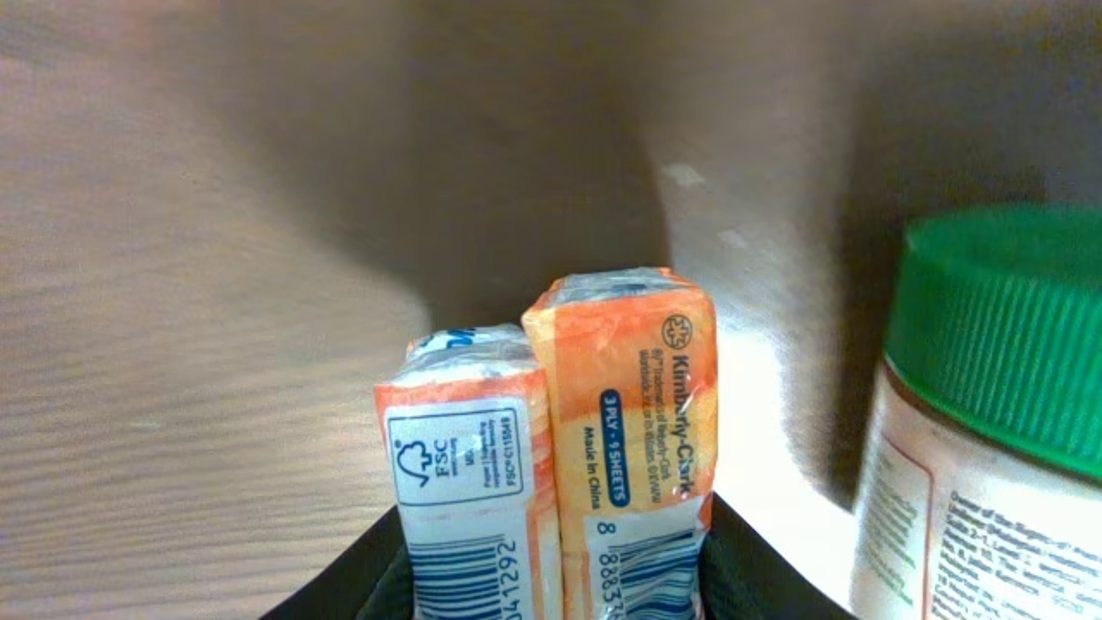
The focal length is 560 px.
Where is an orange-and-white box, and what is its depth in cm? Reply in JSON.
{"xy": [622, 324], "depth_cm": 7.1}
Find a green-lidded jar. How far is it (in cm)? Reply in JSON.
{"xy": [982, 474], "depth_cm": 8.1}
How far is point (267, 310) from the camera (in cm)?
12.5
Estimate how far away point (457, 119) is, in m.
0.109
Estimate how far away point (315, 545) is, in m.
0.148
